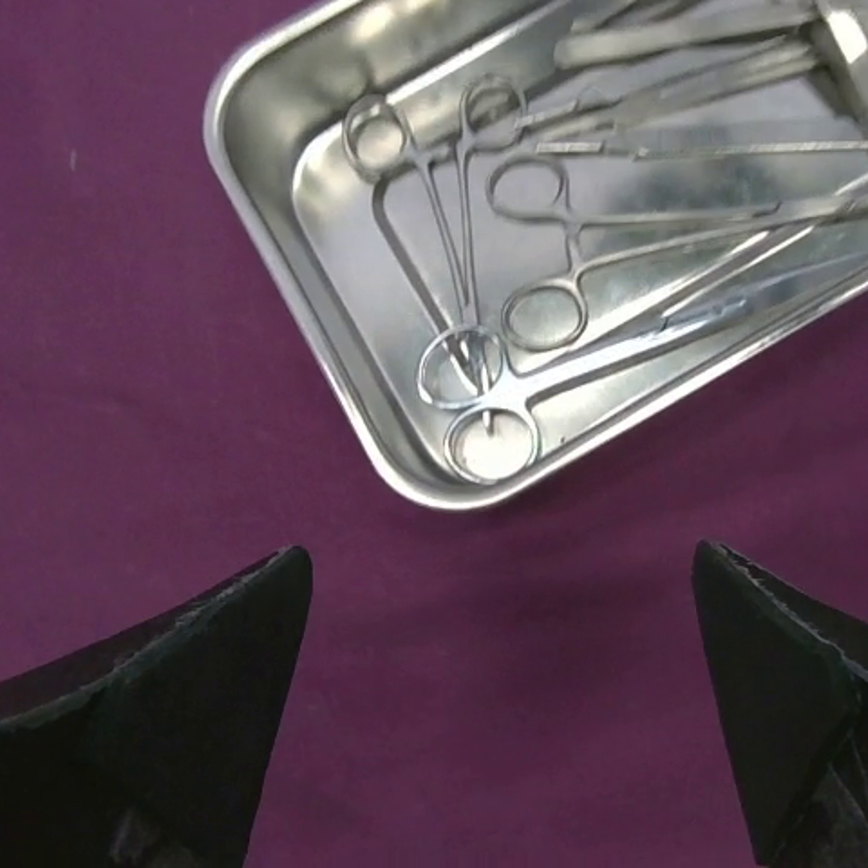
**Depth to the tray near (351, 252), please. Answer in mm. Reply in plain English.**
Measured from the camera, the tray is 247 millimeters away.

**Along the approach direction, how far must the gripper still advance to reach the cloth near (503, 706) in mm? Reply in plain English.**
The remaining forward travel before the fingers are even with the cloth is 6 millimeters.

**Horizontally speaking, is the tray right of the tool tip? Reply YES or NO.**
NO

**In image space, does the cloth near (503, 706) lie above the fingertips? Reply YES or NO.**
NO.

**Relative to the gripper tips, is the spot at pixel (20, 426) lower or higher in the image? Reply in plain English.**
The spot at pixel (20, 426) is higher in the image.

